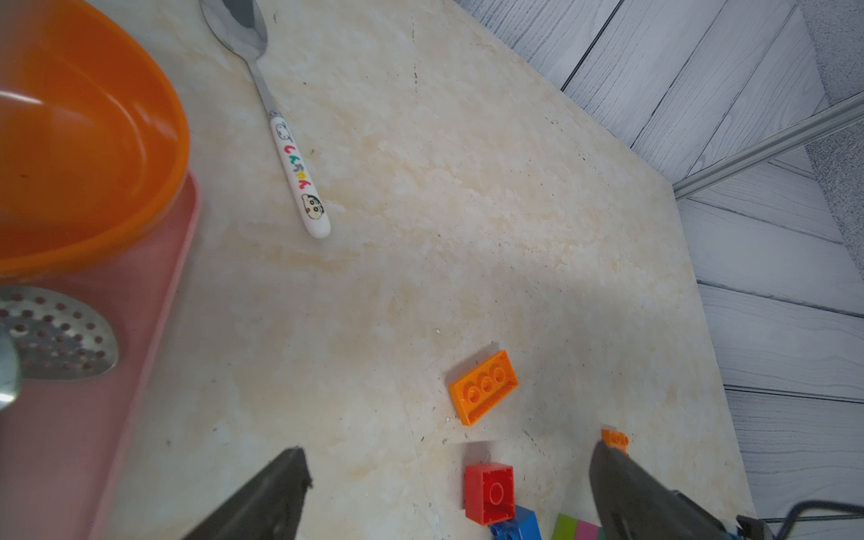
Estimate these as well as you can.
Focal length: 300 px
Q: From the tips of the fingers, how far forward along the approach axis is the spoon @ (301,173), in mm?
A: ~152 millimeters
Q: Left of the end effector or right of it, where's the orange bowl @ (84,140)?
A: Left
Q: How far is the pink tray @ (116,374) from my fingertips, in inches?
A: ~6.2 inches
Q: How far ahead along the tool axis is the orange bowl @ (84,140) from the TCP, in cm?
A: ~9.7 centimeters
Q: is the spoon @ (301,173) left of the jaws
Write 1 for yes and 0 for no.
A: 1
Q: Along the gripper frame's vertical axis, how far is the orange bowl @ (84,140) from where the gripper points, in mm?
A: Up 81 millimeters
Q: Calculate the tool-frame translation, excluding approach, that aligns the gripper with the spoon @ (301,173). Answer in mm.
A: Left 95 millimeters and up 60 millimeters
